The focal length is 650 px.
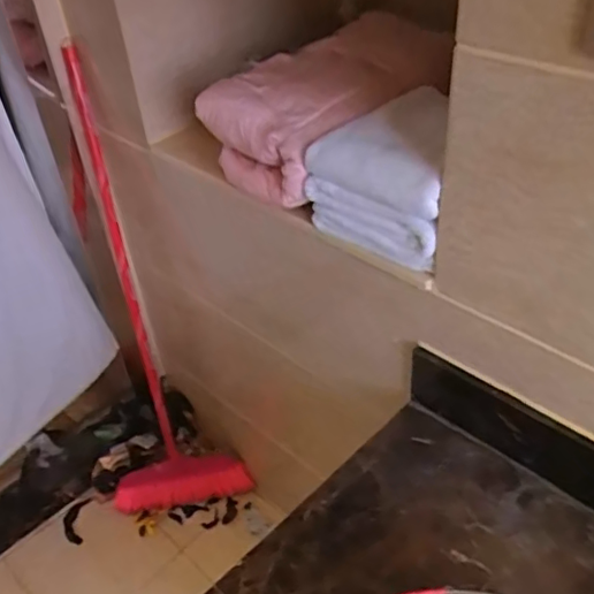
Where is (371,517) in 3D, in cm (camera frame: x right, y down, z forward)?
(9.1, 27.1, 80.0)

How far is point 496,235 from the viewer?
0.67 m

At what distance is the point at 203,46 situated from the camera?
43.48 inches

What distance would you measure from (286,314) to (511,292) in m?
0.95

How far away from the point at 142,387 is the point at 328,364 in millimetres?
597

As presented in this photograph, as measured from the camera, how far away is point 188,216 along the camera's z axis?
1.44 m

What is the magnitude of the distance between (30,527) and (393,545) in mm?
1311

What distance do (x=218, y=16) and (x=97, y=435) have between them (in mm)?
1245

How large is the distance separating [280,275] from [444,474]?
80.2 cm

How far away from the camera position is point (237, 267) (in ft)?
5.11

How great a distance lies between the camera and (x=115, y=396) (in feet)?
6.70

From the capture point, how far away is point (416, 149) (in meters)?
0.72

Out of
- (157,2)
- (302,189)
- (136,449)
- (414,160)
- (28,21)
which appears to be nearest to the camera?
(414,160)

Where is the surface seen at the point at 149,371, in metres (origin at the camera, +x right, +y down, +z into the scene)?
(-0.340, 0.171, 1.496)

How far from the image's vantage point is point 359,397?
162.7 cm

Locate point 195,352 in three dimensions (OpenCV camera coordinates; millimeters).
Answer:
(-272, 149, 1742)

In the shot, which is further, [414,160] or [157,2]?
[157,2]

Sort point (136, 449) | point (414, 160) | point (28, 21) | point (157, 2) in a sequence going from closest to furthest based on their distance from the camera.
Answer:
point (414, 160) < point (157, 2) < point (28, 21) < point (136, 449)

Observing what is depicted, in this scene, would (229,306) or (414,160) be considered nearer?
(414,160)

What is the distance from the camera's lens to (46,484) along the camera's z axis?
1.80 metres

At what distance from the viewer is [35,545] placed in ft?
5.46

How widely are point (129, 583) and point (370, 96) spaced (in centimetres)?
131.1

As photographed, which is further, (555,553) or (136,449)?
(136,449)
